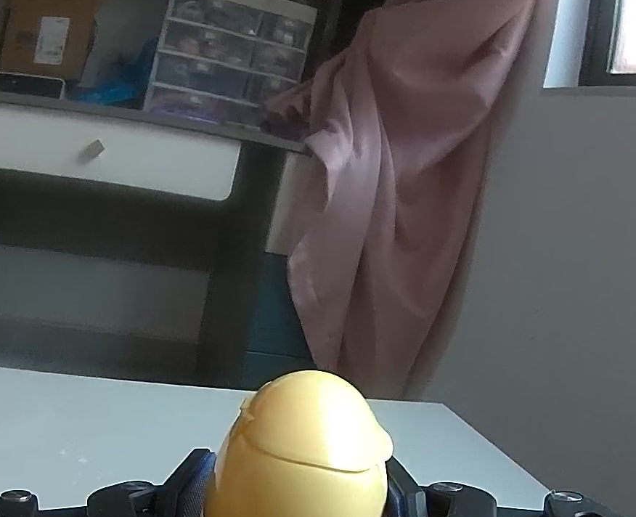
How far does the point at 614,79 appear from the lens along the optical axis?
3.134ft

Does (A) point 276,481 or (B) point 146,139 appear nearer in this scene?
(A) point 276,481

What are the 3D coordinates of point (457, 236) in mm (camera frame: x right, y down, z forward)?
(302, -52, 1154)

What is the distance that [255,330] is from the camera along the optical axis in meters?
1.159

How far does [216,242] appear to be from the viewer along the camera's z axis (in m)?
1.585

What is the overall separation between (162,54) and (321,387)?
1.335 meters

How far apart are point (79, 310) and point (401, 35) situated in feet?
3.950

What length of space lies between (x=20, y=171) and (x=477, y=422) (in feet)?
3.400

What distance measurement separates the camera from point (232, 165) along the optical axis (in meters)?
1.080

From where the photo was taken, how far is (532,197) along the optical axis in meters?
1.000

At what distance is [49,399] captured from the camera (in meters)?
0.325

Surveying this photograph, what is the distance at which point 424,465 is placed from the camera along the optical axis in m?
0.369

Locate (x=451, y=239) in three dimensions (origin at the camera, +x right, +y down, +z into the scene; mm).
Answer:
(289, -46, 1156)

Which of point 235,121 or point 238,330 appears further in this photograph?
point 235,121

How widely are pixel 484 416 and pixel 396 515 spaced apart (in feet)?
3.250

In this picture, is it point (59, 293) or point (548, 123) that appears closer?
point (548, 123)

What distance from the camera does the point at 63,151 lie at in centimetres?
95.9

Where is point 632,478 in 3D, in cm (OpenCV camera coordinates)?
(47.6, 31.1, 66.6)

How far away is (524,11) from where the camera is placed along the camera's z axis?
1.031m

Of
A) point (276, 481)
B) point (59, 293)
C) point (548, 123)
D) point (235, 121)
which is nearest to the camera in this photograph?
point (276, 481)

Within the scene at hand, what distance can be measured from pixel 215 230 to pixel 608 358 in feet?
3.908

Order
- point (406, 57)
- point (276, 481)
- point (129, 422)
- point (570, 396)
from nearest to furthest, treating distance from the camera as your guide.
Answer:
point (276, 481), point (129, 422), point (570, 396), point (406, 57)

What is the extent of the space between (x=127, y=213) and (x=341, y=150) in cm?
76.5
